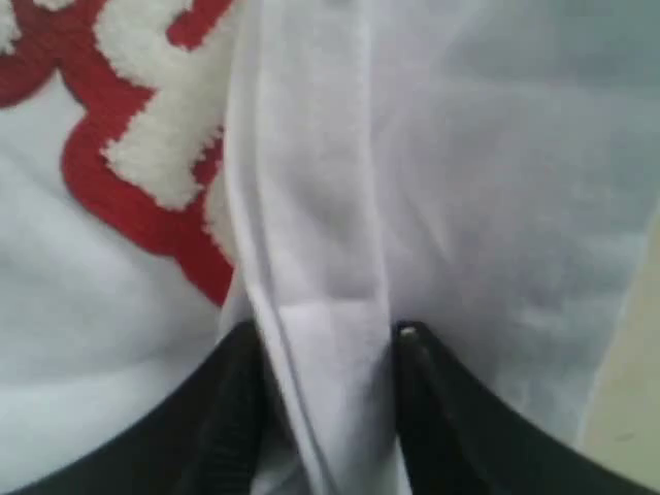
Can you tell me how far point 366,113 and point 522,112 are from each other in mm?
41

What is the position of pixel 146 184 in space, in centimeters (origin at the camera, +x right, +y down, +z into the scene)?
(-4.4, -1.0, 12.5)

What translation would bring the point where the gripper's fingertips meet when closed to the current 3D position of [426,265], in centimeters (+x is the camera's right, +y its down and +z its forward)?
(2.3, -2.2, 0.7)

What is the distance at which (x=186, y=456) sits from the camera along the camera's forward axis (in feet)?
0.218

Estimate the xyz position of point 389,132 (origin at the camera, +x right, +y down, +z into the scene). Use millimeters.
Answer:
(15, -23, 127)

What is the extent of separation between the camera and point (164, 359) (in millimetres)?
129

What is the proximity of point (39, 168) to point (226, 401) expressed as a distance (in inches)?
3.08

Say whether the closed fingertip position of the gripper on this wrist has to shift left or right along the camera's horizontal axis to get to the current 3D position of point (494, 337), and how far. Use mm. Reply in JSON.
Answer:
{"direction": "right", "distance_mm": 40}

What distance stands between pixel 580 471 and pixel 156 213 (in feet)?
0.335

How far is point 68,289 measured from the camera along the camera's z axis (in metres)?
0.124

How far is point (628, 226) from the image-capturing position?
0.130 metres

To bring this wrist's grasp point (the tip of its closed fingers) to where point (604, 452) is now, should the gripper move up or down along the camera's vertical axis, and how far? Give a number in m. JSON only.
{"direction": "down", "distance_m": 0.030}

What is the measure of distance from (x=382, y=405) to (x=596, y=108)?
3.58 inches

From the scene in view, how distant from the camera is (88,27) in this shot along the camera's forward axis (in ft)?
0.387

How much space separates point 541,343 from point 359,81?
0.257ft

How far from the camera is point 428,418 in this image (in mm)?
90

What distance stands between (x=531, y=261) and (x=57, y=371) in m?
0.120

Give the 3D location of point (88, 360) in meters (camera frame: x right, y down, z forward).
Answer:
(-0.059, 0.034, 0.126)

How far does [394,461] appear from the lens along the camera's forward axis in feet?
0.384

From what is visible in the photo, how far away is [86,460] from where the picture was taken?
6.6cm

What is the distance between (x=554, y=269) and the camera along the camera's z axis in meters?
0.127

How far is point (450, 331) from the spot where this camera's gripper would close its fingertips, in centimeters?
3.0
